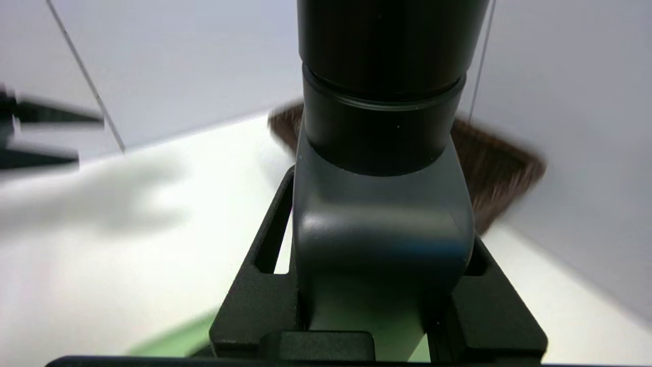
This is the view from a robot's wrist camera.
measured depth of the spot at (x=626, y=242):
29.2 centimeters
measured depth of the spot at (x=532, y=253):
38.2 centimeters
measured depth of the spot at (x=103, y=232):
43.1 centimeters
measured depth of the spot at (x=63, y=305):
34.2 centimeters
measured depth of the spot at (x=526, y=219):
37.3 centimeters
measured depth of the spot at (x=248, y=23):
59.3 centimeters
